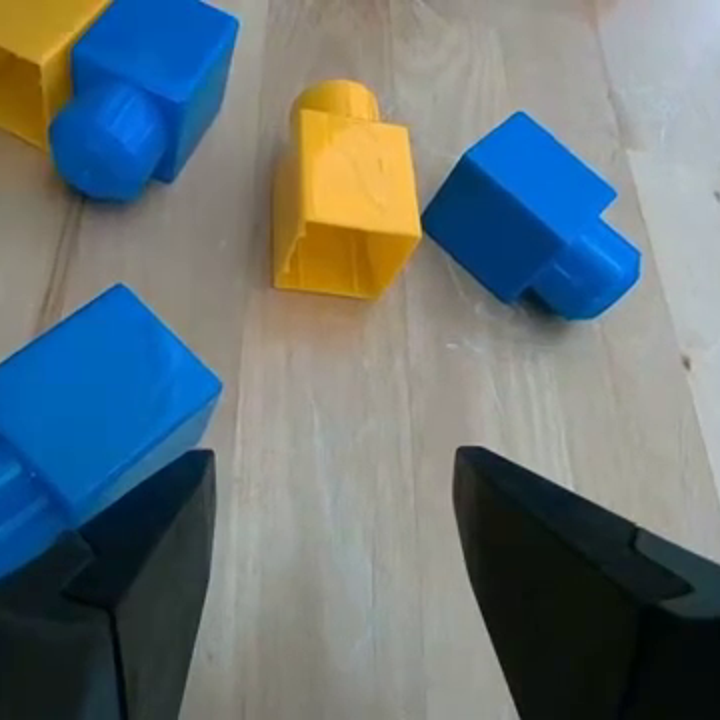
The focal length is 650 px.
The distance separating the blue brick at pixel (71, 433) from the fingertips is 0.05 m.
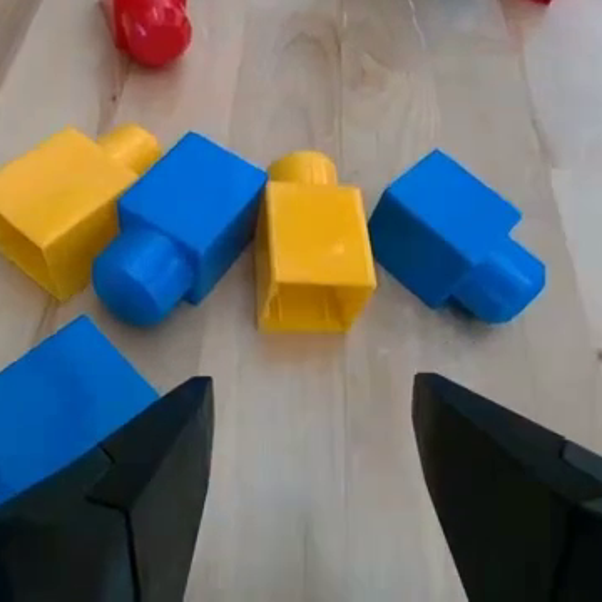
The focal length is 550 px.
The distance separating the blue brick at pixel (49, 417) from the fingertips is 0.06 m.
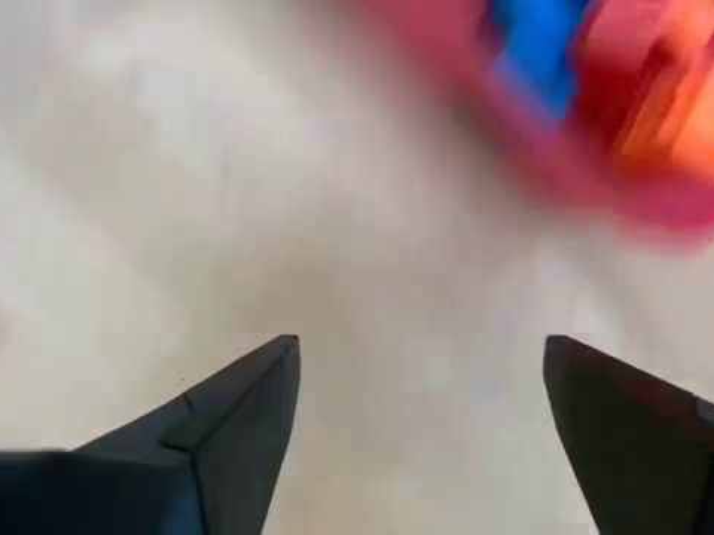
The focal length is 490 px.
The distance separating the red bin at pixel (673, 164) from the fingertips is 0.10 m.
